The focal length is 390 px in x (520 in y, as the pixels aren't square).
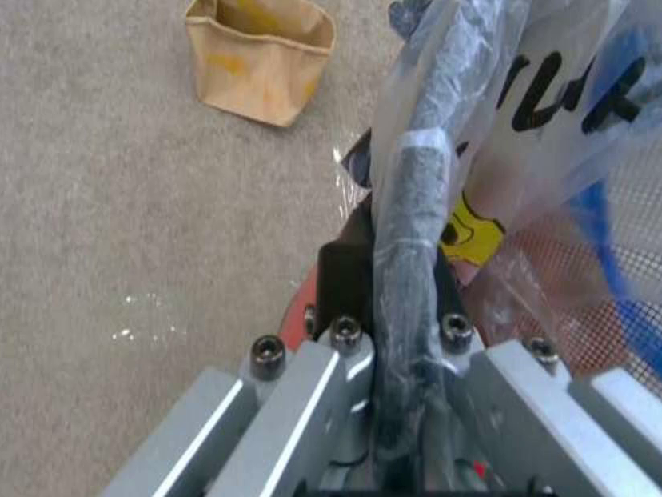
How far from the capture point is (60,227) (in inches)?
15.62

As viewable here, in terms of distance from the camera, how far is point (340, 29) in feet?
1.870

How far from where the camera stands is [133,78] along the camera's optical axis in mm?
463

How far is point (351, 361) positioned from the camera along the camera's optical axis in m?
0.096

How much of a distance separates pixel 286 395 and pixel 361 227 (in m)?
0.059

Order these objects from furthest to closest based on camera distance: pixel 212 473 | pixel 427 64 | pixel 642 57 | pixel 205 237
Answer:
pixel 205 237
pixel 642 57
pixel 427 64
pixel 212 473

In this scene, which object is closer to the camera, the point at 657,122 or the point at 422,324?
the point at 422,324

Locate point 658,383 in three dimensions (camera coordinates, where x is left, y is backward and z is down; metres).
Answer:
(-0.171, -0.201, 0.053)

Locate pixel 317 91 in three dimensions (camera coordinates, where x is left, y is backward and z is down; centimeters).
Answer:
(1.8, -52.4, -15.9)

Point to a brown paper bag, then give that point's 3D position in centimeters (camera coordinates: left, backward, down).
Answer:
(261, 52), at (8.3, -45.9, -17.4)

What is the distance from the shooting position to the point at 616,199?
192mm

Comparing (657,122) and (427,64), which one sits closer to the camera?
(427,64)

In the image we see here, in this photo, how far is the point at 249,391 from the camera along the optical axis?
0.089 m

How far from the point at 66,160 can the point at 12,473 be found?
0.748 feet

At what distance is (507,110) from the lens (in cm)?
14.6

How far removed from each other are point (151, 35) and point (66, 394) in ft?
1.071

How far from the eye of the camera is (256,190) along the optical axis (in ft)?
1.506

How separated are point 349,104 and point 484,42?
1.438ft
